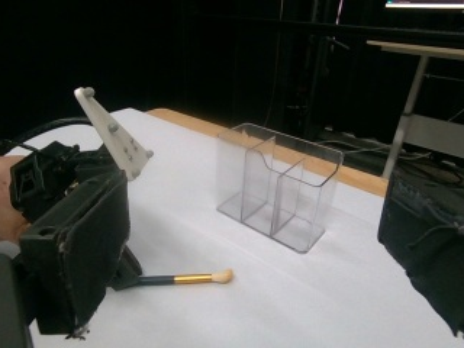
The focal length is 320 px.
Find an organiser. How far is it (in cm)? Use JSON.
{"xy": [277, 186], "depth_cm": 32.2}
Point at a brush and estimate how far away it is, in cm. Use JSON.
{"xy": [187, 279], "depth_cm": 29.5}
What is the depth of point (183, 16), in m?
1.47
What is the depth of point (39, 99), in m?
1.14
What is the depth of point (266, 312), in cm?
27.3
